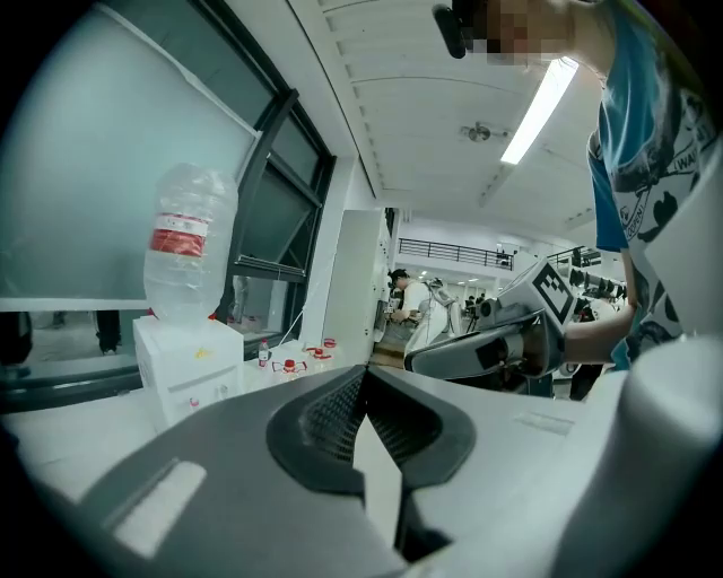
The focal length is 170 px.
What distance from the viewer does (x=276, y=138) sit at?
42.70 inches

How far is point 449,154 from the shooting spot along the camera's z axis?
5.545 feet

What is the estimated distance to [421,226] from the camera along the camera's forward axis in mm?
7491

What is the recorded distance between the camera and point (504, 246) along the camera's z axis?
6.175 metres

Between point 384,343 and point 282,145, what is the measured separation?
2816mm

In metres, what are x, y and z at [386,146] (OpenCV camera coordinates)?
(0.293, -1.789, 1.796)

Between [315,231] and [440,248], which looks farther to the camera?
[440,248]

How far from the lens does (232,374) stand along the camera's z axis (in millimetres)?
438

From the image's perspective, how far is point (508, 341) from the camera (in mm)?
120

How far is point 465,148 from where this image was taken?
1521 millimetres

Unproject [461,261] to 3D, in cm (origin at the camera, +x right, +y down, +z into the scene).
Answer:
(451.3, -117.2, 721.9)

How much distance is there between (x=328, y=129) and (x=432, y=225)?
7146mm

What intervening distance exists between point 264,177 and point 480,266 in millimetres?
8586

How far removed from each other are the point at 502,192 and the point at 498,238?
596.2 centimetres

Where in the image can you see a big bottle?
(189, 242)

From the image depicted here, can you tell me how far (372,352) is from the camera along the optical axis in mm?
2460

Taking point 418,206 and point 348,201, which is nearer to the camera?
point 348,201

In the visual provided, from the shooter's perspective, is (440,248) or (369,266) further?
(440,248)
